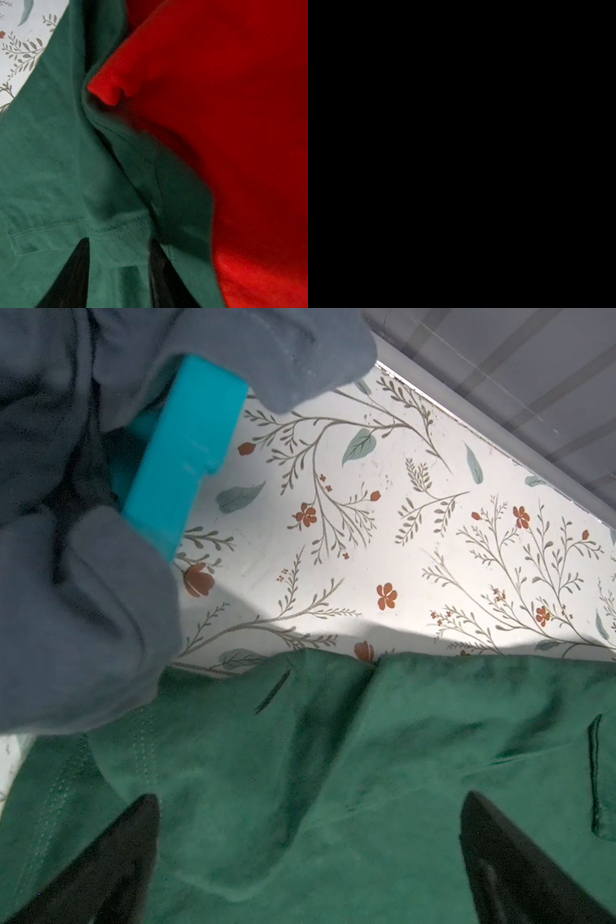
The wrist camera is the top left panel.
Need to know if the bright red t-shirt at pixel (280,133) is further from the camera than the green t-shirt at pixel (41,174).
No
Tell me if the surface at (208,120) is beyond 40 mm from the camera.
Yes
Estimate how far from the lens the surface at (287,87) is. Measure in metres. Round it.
0.09 m
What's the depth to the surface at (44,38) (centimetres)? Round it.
14 cm
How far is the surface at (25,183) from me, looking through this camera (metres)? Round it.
0.15 m
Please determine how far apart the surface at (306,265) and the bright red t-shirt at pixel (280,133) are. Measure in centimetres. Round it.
5 cm
